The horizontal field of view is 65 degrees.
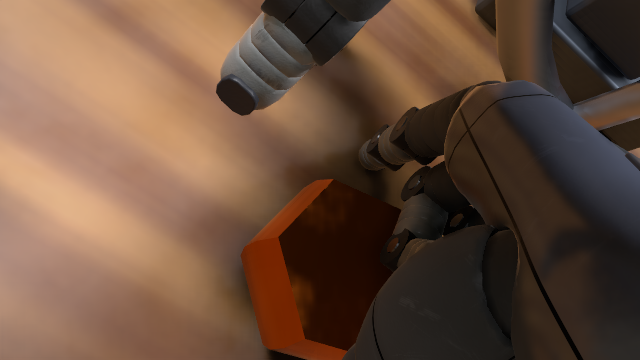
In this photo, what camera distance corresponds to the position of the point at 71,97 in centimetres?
16.9

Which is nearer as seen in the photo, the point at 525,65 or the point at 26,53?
the point at 26,53

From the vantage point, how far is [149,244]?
16.7cm

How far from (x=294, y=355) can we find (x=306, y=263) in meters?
0.033

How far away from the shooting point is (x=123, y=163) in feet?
0.561

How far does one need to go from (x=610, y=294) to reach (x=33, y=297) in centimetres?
14.5

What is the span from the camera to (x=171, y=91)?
18.9 cm

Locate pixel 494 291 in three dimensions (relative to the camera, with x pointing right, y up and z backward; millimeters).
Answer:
(32, -20, -93)

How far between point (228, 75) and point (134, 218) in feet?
0.263

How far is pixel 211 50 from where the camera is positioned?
0.670 feet

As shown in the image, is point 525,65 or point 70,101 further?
point 525,65

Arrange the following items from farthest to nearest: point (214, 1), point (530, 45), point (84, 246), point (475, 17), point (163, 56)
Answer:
point (475, 17)
point (530, 45)
point (214, 1)
point (163, 56)
point (84, 246)

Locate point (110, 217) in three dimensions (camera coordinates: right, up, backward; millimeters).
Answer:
(-68, -12, -163)

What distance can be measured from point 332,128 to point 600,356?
0.546 ft

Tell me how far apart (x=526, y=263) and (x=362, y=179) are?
140mm

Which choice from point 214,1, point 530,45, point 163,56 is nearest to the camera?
point 163,56

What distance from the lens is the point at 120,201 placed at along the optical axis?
0.546ft

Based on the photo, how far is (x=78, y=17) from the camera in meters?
0.179

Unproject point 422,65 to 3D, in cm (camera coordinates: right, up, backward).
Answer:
(5.6, 6.2, -27.4)

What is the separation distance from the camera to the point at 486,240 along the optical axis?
0.320ft

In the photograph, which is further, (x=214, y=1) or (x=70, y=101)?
(x=214, y=1)

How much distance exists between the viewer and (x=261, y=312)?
0.553 ft
